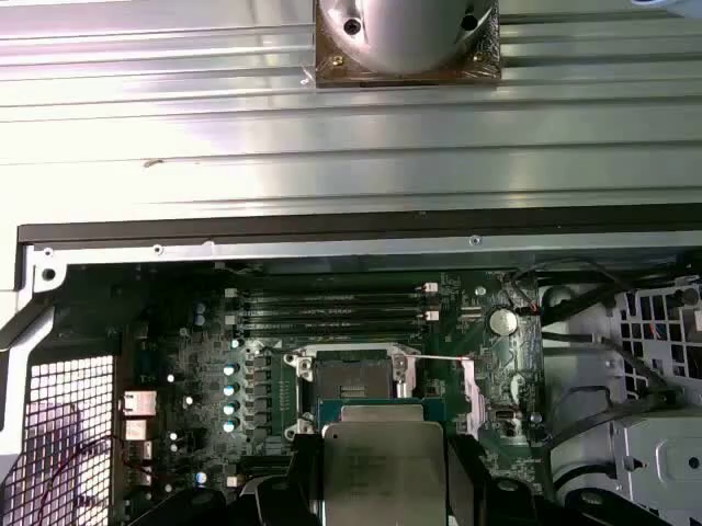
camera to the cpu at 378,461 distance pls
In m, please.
about 0.15 m

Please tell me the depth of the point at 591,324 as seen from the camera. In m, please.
about 0.34 m

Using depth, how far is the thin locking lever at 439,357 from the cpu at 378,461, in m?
about 0.18 m

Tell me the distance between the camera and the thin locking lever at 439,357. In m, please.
about 0.32 m

